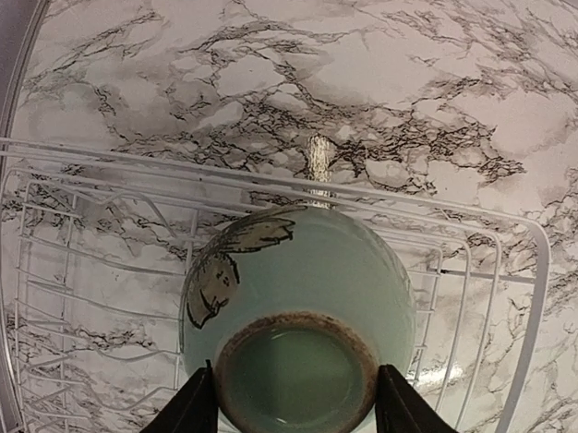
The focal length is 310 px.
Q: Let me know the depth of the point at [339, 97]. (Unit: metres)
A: about 0.254 m
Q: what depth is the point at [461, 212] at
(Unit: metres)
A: about 0.251 m
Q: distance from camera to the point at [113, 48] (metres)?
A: about 0.249 m
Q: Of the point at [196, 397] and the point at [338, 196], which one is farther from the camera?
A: the point at [338, 196]
